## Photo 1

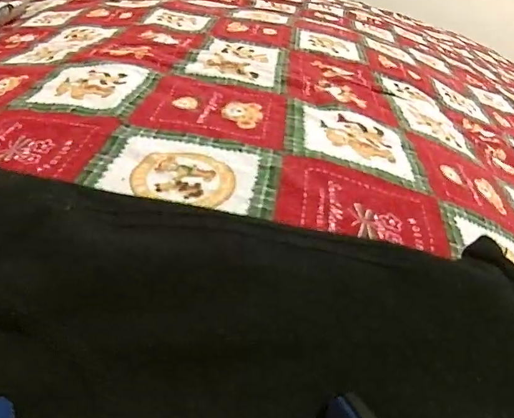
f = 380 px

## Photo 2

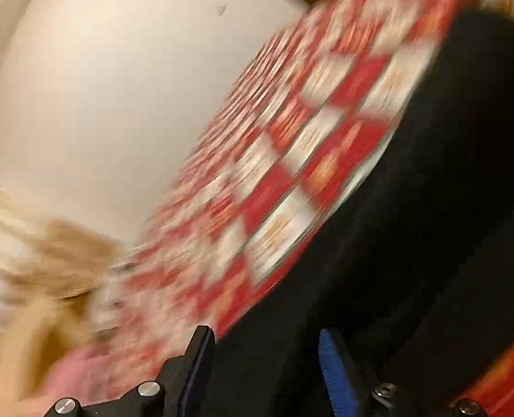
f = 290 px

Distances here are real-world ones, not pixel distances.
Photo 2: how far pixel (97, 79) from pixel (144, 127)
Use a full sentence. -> The vector from pixel (97, 79) to pixel (144, 127) has a length of 0.593 m.
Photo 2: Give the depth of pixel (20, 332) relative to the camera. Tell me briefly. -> Pixel (20, 332) appears at a camera distance of 1.032 m.
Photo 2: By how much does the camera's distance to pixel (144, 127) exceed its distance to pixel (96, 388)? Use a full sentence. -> From the viewpoint, pixel (144, 127) is farther than pixel (96, 388) by approximately 1.320 m.
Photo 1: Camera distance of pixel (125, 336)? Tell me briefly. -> The distance between the lens and pixel (125, 336) is 0.102 m.
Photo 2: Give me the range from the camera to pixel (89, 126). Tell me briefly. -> The distance from the camera to pixel (89, 126) is 1.999 m.
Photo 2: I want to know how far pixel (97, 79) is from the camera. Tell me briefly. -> The distance between the lens and pixel (97, 79) is 1.900 m.
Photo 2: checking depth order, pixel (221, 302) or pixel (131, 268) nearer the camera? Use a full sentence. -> In the comparison between pixel (221, 302) and pixel (131, 268), the closer to the camera is pixel (221, 302).
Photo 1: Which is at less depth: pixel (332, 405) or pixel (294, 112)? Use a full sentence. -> Between pixel (294, 112) and pixel (332, 405), the nearer to the camera turns out to be pixel (332, 405).
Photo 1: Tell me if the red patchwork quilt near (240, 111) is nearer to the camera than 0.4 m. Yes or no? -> Yes
